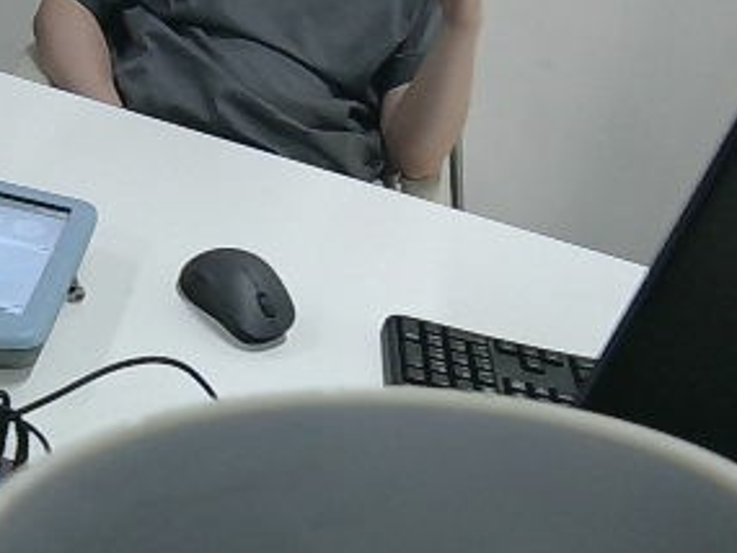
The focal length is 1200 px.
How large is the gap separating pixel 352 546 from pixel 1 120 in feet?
3.389

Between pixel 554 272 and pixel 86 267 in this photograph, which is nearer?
pixel 86 267

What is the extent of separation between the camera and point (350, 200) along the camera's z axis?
1.164 m

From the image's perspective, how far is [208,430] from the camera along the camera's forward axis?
0.457 feet

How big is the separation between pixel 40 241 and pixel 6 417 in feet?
0.899

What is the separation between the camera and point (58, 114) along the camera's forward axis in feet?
3.768

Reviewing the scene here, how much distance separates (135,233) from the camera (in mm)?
993

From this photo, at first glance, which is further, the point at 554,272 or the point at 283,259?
the point at 554,272

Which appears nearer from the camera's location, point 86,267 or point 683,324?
point 683,324

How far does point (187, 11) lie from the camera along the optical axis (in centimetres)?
152.2

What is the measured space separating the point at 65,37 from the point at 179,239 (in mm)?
627

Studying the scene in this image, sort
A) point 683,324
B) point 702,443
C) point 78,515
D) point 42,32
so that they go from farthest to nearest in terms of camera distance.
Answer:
point 42,32
point 702,443
point 683,324
point 78,515

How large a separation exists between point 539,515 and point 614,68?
234.2cm

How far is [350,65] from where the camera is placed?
1.572m

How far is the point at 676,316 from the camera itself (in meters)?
0.541

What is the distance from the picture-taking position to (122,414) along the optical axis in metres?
0.782

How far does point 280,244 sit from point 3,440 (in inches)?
17.75

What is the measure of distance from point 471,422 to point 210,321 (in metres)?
0.780

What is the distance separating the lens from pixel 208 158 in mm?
1157

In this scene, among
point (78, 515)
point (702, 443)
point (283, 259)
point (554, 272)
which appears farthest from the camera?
point (554, 272)

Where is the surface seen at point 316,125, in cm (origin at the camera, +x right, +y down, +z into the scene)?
(-6.7, -19.1, 152.9)

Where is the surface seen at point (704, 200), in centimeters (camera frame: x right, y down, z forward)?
(13.8, -3.1, 51.2)

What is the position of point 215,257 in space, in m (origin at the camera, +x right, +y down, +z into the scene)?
(-0.120, -0.015, 0.938)
